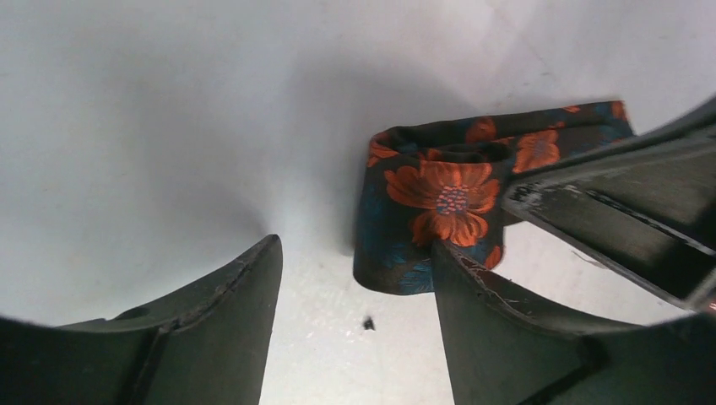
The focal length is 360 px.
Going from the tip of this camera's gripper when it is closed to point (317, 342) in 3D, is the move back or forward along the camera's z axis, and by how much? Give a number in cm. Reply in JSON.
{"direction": "forward", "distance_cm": 3.0}

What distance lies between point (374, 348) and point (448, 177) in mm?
111

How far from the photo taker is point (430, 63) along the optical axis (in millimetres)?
179

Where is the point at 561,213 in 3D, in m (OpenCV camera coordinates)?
(0.087, 0.005, 0.156)

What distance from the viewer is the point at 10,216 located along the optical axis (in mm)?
109

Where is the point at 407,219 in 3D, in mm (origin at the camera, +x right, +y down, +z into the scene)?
(19, 7, 147)

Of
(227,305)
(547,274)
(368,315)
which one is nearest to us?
(227,305)

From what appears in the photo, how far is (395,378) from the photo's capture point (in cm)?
21.6

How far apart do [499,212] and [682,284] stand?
0.237 ft

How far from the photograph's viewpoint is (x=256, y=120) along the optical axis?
141mm

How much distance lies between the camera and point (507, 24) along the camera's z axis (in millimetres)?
201

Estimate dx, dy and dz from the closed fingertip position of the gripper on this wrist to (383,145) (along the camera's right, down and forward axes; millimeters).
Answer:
(13, -44, 15)

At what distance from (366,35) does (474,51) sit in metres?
0.068

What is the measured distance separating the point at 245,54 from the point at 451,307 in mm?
116

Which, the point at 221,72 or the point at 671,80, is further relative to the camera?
the point at 671,80

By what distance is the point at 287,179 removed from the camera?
153mm

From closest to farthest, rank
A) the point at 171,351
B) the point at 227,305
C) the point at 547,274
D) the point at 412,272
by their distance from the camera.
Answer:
the point at 171,351
the point at 227,305
the point at 412,272
the point at 547,274

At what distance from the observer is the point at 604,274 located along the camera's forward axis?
0.334 m

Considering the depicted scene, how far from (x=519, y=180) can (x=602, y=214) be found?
35mm

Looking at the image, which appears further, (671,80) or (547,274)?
(671,80)

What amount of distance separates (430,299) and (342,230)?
79mm

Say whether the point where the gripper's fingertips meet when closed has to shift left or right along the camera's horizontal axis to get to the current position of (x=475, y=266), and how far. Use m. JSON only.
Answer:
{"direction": "right", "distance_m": 0.037}

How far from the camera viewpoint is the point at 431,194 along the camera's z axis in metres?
0.144

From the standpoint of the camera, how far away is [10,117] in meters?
0.105

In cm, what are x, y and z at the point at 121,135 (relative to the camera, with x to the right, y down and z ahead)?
(-8.0, -2.3, 11.9)

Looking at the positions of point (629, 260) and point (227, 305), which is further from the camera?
point (629, 260)

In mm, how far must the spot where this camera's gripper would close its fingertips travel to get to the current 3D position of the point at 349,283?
40
